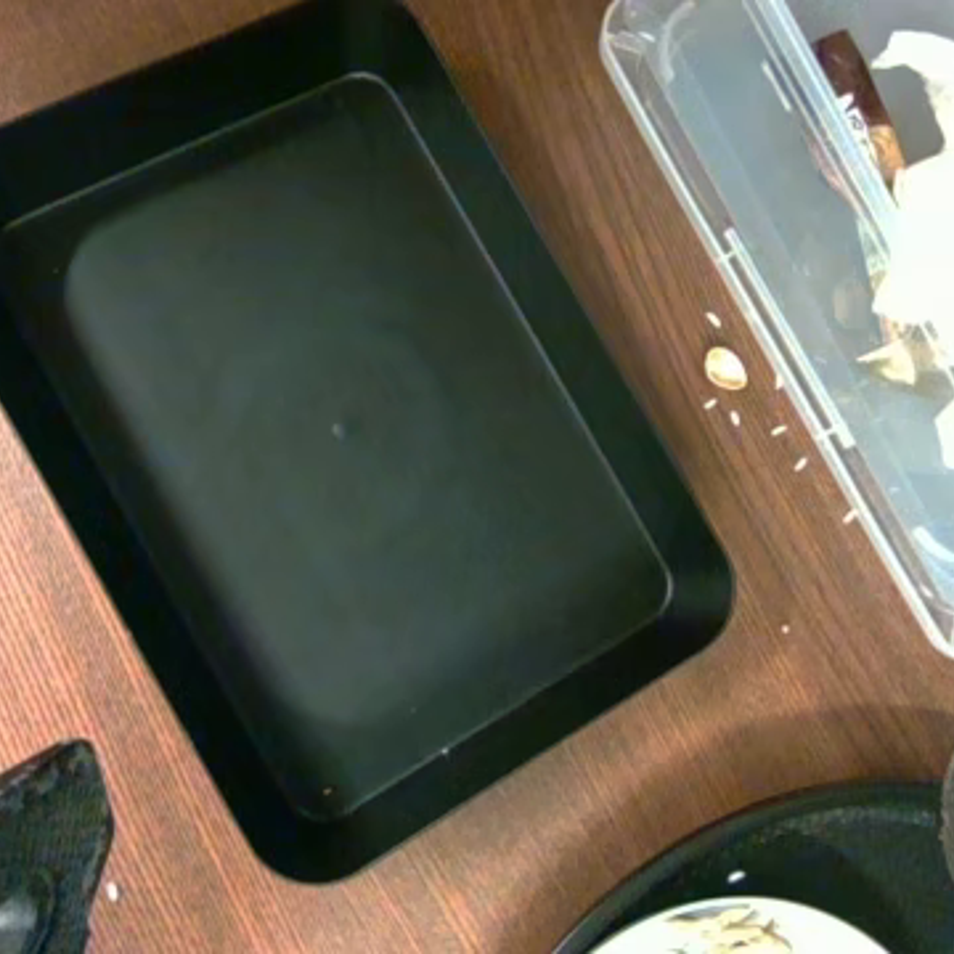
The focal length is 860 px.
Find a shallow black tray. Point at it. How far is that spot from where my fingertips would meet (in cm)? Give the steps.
Where the fingertips would meet: pixel (524, 782), depth: about 9.5 cm
Shallow black tray: pixel (361, 475), depth: about 32.9 cm
Forward = object depth - fingertip depth = 32.9 - 9.5 = 23.4 cm
Right of the fingertips: about -6.4 cm
Down from the fingertips: about -3.5 cm
Distance = sqrt(forward^2 + right^2 + down^2) = sqrt(23.4^2 + (-6.4)^2 + (-3.5)^2) = 24.5 cm
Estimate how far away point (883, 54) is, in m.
0.381
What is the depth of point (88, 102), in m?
0.297
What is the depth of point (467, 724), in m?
0.326
